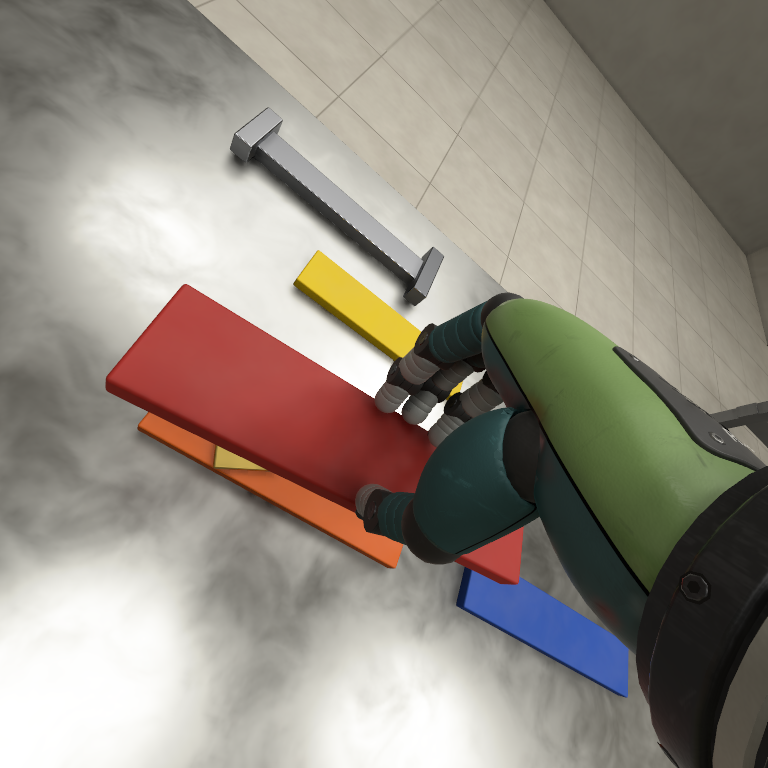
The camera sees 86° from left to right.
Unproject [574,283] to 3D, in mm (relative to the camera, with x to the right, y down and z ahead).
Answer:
(1246, -657, 2680)

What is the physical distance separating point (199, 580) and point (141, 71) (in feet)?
1.686

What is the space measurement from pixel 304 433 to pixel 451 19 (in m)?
3.944

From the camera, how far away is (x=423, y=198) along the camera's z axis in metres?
2.091

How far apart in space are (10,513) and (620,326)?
3222 millimetres

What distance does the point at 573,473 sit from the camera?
0.259ft

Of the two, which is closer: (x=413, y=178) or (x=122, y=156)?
(x=122, y=156)

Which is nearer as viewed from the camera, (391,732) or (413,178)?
(391,732)

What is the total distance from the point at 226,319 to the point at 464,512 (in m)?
0.136

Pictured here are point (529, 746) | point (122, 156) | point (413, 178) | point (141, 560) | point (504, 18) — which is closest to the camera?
point (141, 560)

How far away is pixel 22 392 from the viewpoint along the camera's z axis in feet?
0.969

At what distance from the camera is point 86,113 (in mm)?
390

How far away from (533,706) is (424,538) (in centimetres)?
46.3

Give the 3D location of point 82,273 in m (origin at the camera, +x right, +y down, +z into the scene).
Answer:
(-0.252, -0.092, 0.342)

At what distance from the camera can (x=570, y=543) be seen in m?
0.077

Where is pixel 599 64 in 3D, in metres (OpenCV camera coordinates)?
(2.497, -3.702, 4.748)

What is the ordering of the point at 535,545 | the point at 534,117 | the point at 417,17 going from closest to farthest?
the point at 535,545
the point at 417,17
the point at 534,117

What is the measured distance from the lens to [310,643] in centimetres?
34.3

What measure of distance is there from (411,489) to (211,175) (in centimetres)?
41.6

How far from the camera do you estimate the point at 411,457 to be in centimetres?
21.2

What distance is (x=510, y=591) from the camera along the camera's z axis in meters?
0.457

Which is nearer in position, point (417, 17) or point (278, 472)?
point (278, 472)

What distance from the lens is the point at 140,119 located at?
41.8 centimetres
